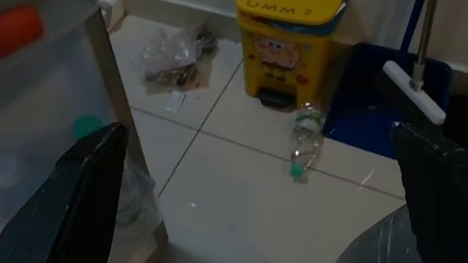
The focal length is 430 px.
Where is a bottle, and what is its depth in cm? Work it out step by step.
Position in the image: (308, 138)
Endpoints: (295, 141), (321, 143)
Size in pixels = √((321 − 295)² + (143 − 141)²) = 26 px
True size ≈ 6.3 cm
Depth = focal length × true size / size in pixels = 430 × 6.3 / 26 = 104.2 cm
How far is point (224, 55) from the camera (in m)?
1.268
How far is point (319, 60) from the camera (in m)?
1.004
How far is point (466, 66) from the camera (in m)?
1.069
